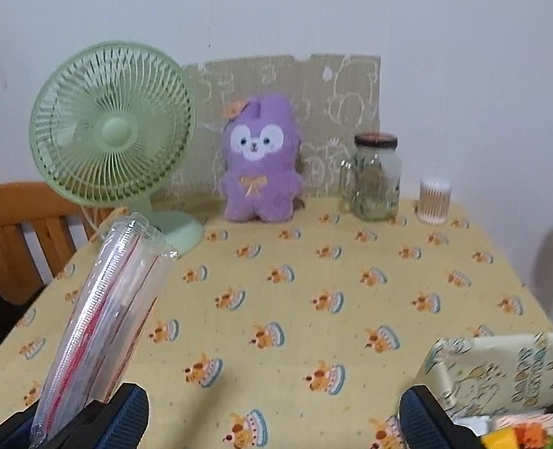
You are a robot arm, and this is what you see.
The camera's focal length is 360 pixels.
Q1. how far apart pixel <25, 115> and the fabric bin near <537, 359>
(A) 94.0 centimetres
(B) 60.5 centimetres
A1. (A) 94.0 centimetres

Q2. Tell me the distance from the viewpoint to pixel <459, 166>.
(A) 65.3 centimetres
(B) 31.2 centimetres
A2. (A) 65.3 centimetres

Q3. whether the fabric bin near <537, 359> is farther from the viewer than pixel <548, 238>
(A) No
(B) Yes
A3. (A) No

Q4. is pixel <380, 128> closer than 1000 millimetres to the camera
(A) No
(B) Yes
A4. (B) Yes

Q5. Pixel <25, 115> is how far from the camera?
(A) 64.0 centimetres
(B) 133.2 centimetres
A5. (A) 64.0 centimetres

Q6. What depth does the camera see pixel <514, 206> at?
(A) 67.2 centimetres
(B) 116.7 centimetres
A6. (A) 67.2 centimetres

